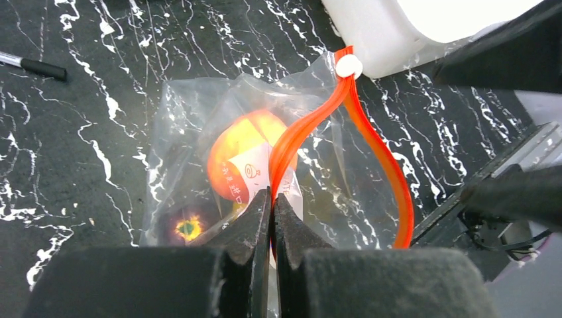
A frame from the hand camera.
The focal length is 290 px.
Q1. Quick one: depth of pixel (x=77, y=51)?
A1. 340 mm

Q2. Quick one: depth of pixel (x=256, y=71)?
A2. 414 mm

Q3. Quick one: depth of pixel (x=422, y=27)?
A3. 333 mm

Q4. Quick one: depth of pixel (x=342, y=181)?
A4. 412 mm

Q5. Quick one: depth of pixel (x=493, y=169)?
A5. 525 mm

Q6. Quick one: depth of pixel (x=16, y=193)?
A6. 285 mm

